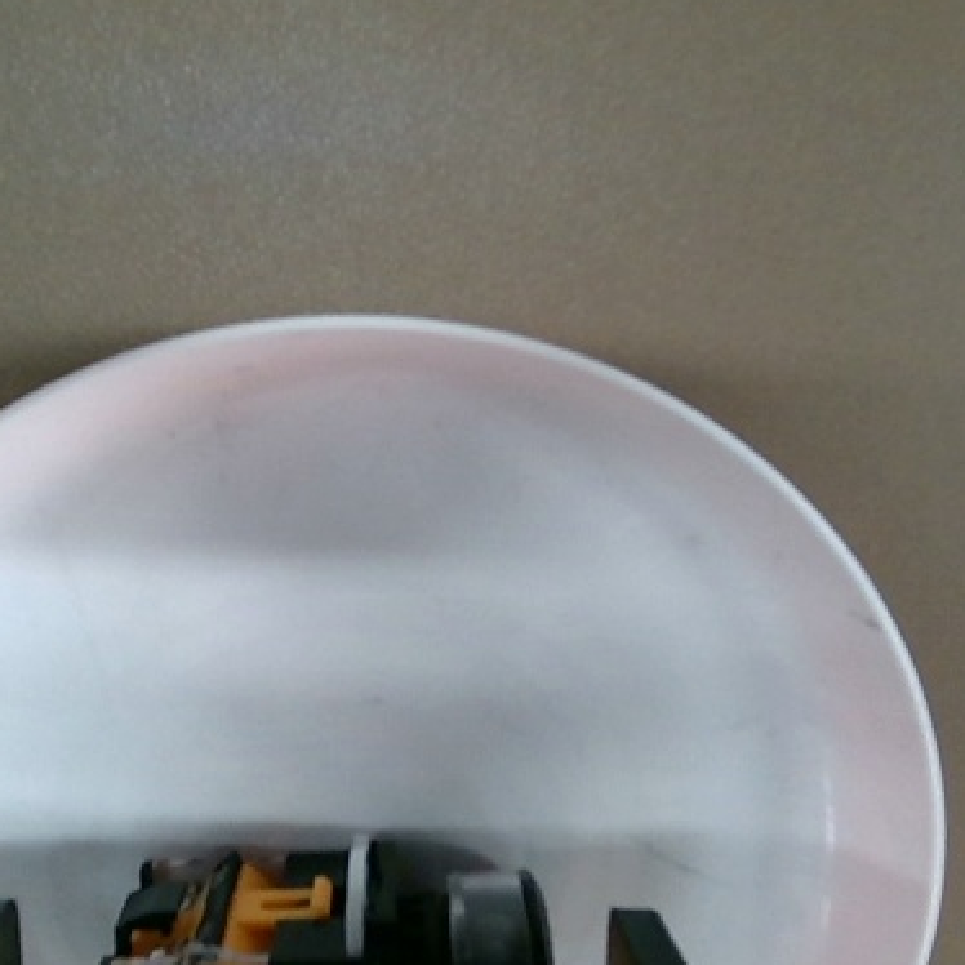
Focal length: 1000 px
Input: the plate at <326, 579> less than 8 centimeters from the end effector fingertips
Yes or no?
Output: Yes.
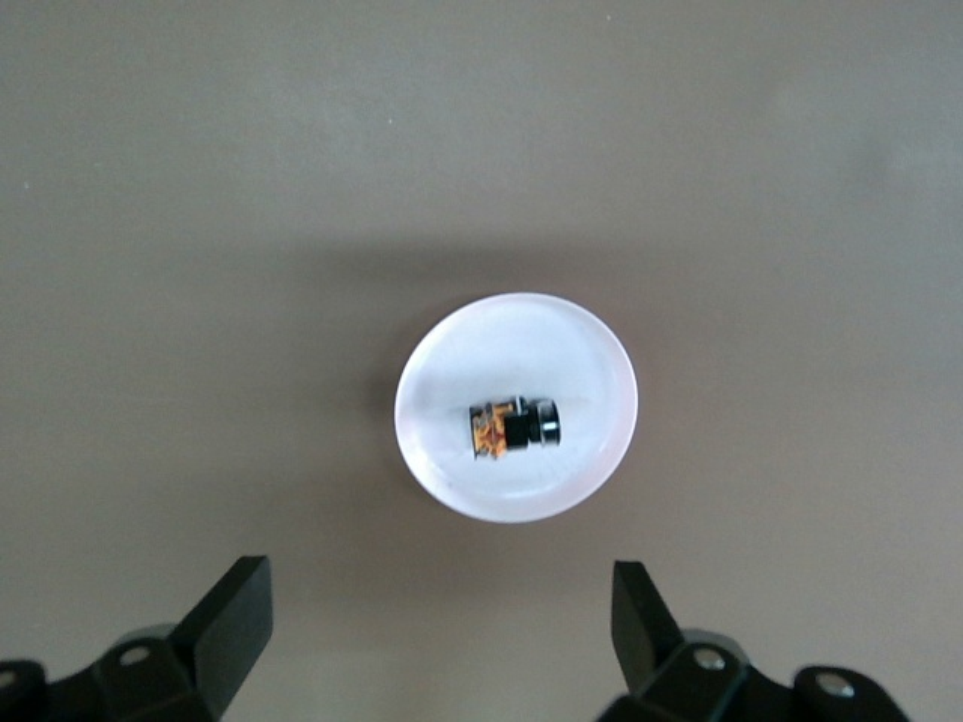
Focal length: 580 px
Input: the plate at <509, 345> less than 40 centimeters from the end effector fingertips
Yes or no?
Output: Yes.
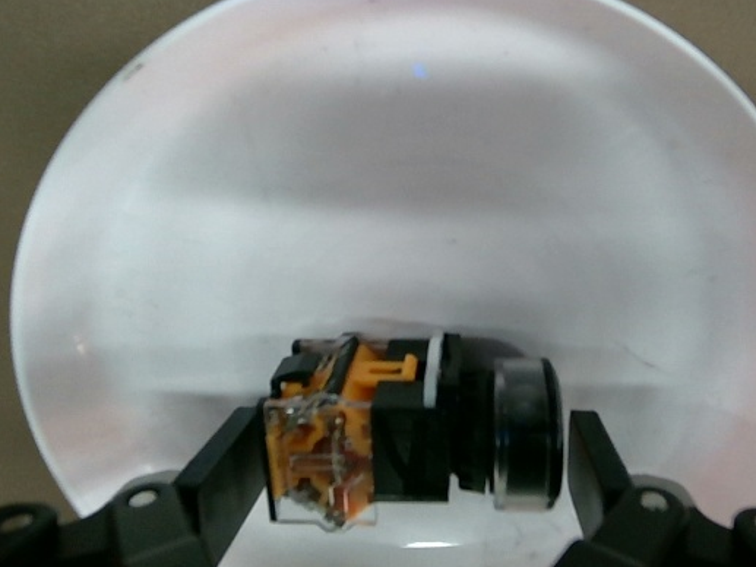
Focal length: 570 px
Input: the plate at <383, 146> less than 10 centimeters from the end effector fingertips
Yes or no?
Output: Yes.
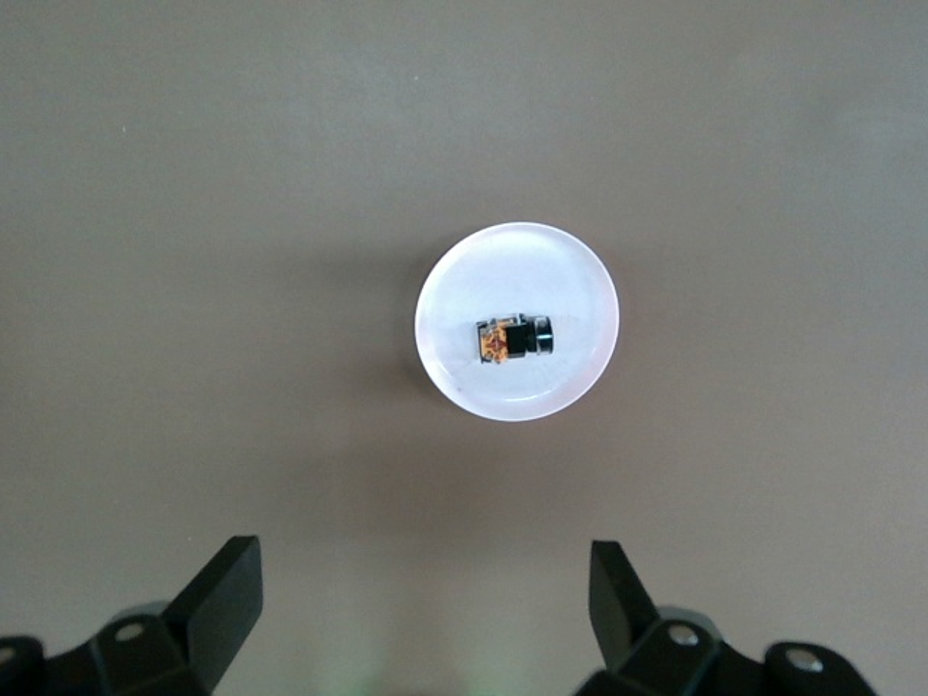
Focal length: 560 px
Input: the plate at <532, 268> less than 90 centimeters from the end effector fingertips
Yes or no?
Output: Yes.
